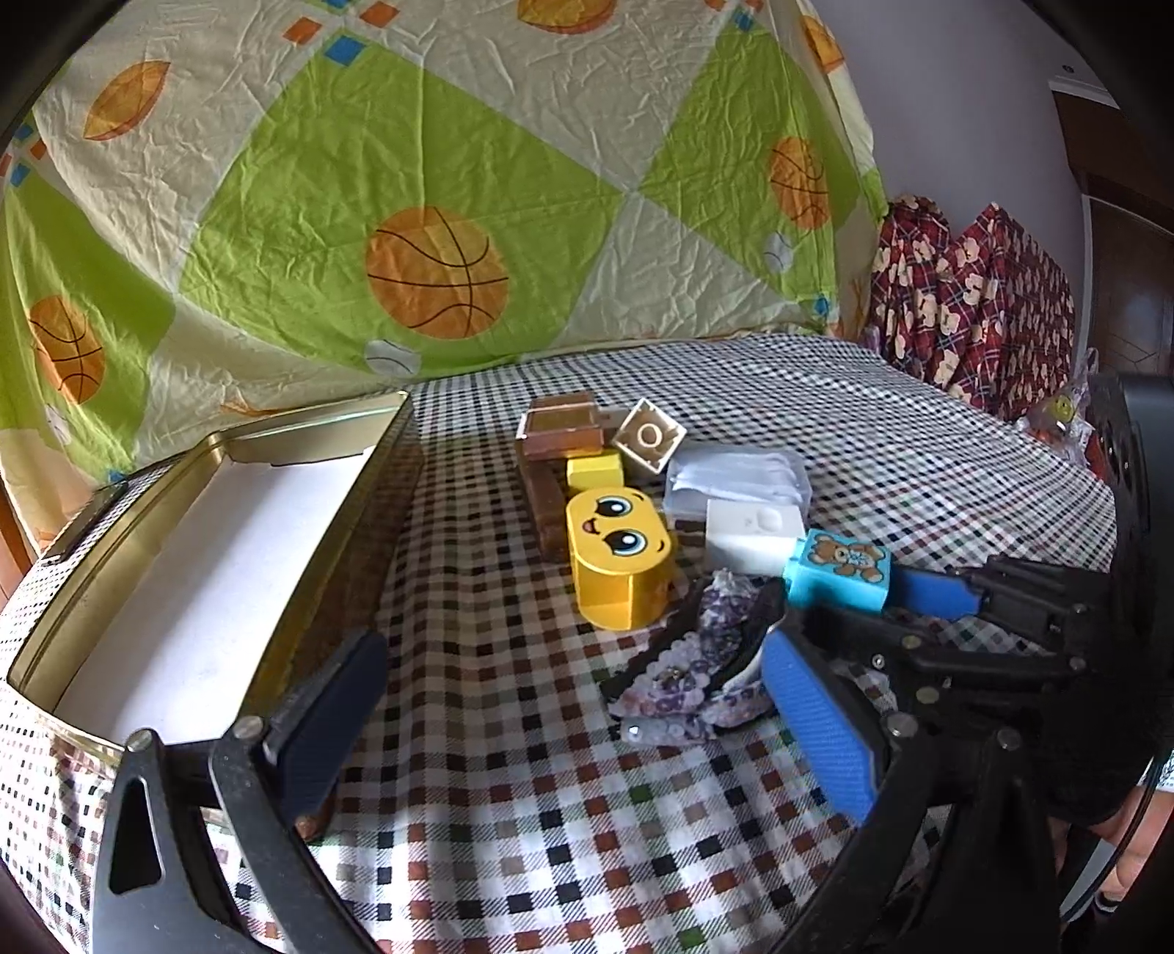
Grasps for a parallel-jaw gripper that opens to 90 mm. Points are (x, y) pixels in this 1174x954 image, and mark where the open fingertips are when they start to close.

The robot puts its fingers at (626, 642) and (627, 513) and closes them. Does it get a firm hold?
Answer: Yes

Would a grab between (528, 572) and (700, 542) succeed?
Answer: Yes

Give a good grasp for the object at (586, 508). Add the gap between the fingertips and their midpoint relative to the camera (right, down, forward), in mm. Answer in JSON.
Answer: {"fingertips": [[544, 540], [706, 591]], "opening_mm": 80, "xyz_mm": [20, 28, 194]}

